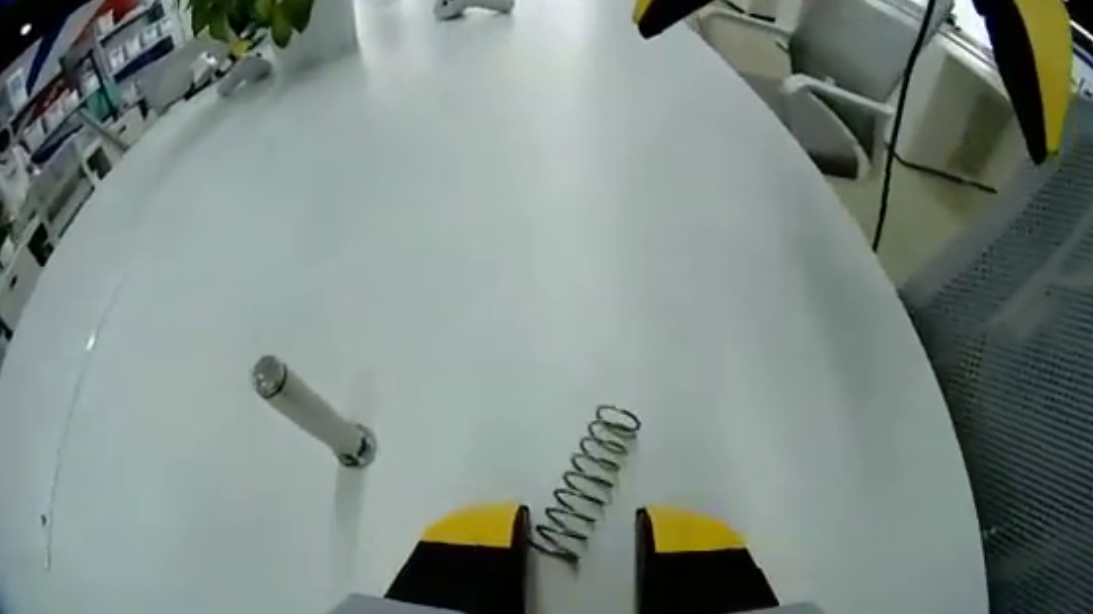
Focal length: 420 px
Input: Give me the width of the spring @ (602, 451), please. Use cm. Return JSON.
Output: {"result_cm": 1.6}
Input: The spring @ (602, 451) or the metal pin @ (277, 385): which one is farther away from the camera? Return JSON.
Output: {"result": "spring"}
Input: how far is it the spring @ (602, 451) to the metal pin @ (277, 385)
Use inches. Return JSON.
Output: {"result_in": 4.1}
